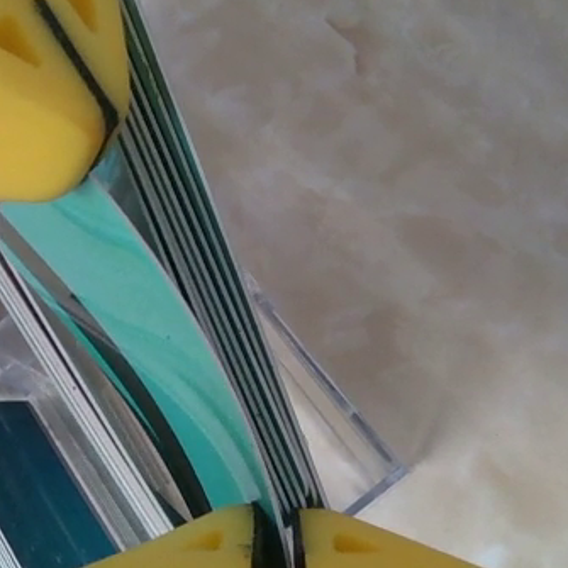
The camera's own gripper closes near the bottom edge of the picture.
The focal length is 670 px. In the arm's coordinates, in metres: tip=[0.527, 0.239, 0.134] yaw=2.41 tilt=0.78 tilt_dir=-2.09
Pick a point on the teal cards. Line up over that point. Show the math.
Teal cards: pixel (160, 334)
Where the gripper would land: (360, 521)
Gap right in the image ≈ -0.015 m
Gap up in the image ≈ 0.028 m
Image right, in the arm's axes = (cos(yaw), sin(yaw)) = (cos(2.41), sin(2.41)) = (-0.744, 0.668)
Image up, in the arm's axes = (-sin(yaw), cos(yaw)) = (-0.668, -0.744)
Move = gap right × image right + gap up × image up = -0.015 × (-0.744, 0.668) + 0.028 × (-0.668, -0.744) = (-0.008, -0.031) m
Goal = tip + move = (0.527, 0.239) + (-0.008, -0.031) = (0.519, 0.208) m
Distance to move = √((-0.008)² + (-0.031)²) = 0.032 m
Lined up to begin with (within 0.02 m)? 0.032 ≥ 0.02, so no
